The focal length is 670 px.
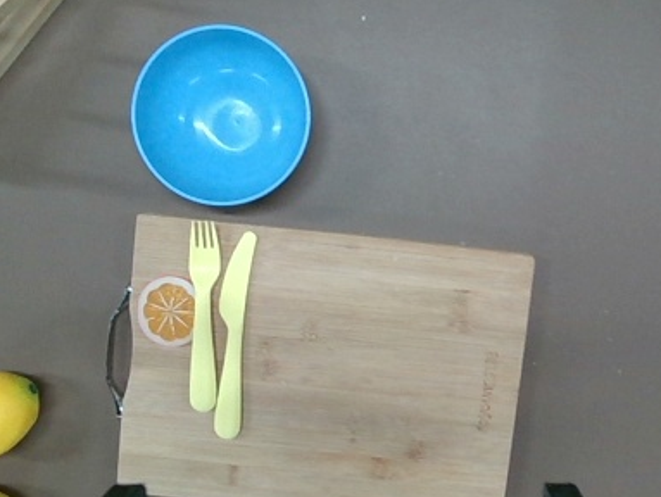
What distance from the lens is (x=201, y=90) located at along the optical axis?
1.761 ft

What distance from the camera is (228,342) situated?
21.96 inches

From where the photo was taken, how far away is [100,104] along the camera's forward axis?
0.564 m

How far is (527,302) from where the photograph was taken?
541 mm

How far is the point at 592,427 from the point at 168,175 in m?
0.407

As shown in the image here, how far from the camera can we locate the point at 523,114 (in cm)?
54.1

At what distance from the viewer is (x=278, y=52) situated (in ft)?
1.639

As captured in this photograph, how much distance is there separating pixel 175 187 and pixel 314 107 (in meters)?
0.131

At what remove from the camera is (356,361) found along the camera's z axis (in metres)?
0.555

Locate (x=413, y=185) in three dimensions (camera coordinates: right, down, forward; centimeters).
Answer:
(6.9, -5.2, 55.2)

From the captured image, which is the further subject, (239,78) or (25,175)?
(25,175)

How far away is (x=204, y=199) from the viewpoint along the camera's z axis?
517mm

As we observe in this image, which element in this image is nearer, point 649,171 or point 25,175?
point 649,171

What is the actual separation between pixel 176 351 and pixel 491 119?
0.322 metres

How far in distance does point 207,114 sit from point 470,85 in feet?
0.702

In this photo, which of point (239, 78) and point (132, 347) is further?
point (132, 347)

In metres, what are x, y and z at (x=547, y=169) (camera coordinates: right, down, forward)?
(0.181, -0.065, 0.543)

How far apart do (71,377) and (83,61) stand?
0.263 metres

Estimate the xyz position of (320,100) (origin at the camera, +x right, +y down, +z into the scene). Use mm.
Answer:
(-8, -121, 552)

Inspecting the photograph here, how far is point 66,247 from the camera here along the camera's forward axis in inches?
22.62

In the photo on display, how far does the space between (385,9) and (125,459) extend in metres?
0.432
